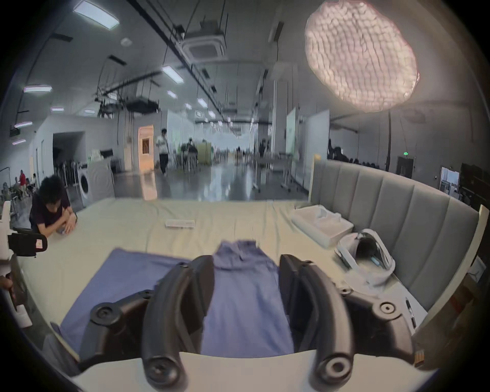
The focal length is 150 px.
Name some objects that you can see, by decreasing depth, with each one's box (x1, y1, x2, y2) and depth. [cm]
white whiteboard: [285, 108, 296, 155]; 382.6 cm
white whiteboard: [295, 110, 330, 191]; 276.3 cm
white rectangular box: [165, 219, 195, 229]; 71.7 cm
white plastic tray: [291, 205, 353, 249]; 60.9 cm

